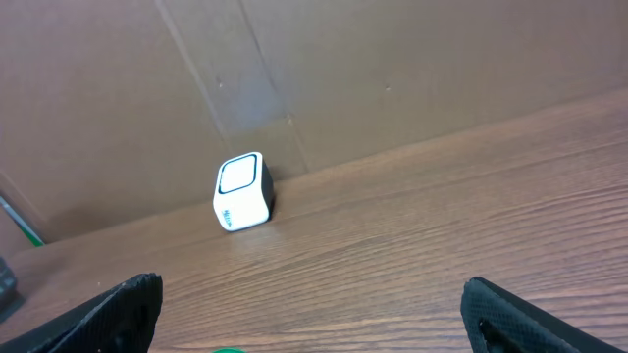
the boxy white scanner L/R	Left
the boxy white scanner distance along gripper axis	395 millimetres
